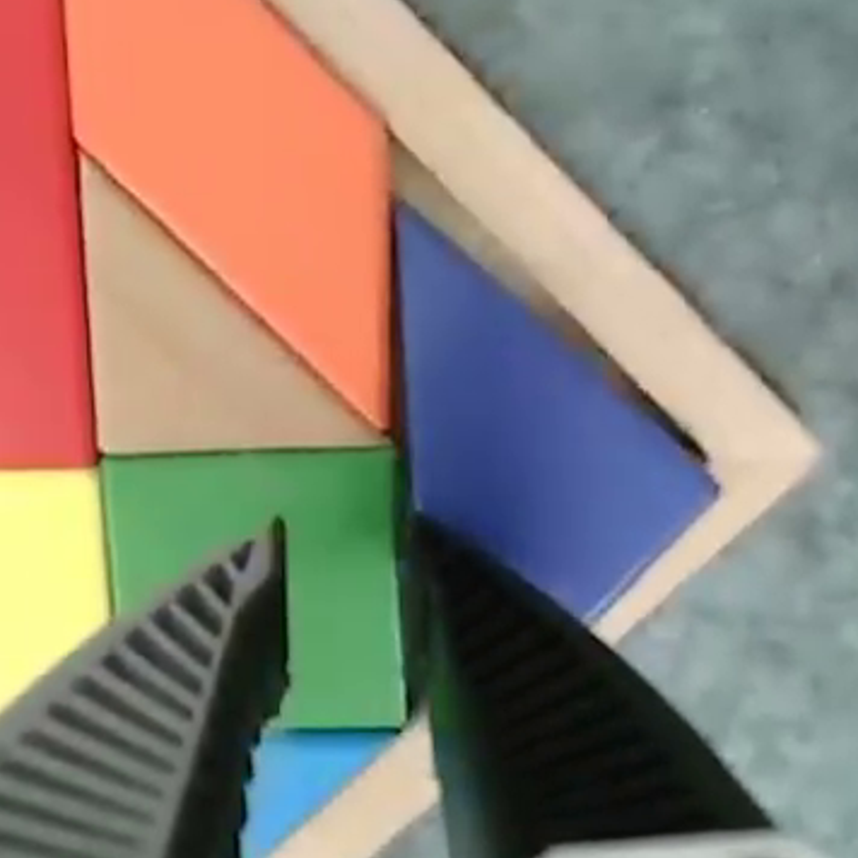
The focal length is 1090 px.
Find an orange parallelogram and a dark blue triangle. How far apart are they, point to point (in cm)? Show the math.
Orange parallelogram: at (225, 124), depth ≈ 10.9 cm
Dark blue triangle: at (536, 422), depth ≈ 11.9 cm
Difference in the image plane ≈ 4.4 cm
Depth difference = 11.9 − 10.9 = 1.0 cm
Total distance = √(difference in the image plane² + depth difference²) = √(4.4² + 1.0²) = 4.5 cm
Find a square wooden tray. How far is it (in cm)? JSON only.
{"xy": [596, 251], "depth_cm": 11.3}
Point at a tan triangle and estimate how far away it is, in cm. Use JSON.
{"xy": [186, 350], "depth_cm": 11.6}
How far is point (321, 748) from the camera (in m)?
0.14
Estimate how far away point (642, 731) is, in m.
0.09
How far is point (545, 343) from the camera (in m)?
0.12
